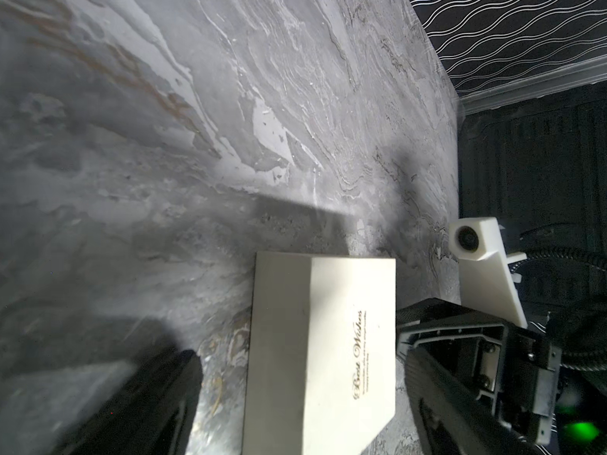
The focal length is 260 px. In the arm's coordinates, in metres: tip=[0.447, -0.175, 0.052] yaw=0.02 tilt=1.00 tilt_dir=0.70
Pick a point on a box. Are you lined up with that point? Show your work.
Box: pixel (320, 351)
Going straight down, the gripper lands at: (240, 340)
Offset right in the image ≈ 0.016 m
Offset up in the image ≈ -0.001 m
Image right, in the arm's axes = (cos(yaw), sin(yaw)) = (cos(0.02), sin(0.02)) = (1.000, 0.020)
Image up, in the arm's axes = (-sin(yaw), cos(yaw)) = (-0.020, 1.000)
Move = offset right × image right + offset up × image up = 0.016 × (1.000, 0.020) + (-0.001) × (-0.020, 1.000) = (0.016, -0.001) m
Goal = tip + move = (0.447, -0.175) + (0.016, -0.001) = (0.463, -0.176) m
Length of the move = √(0.016² + (-0.001)²) = 0.016 m
Lined up (within 0.02 m)? 0.016 < 0.02, so yes
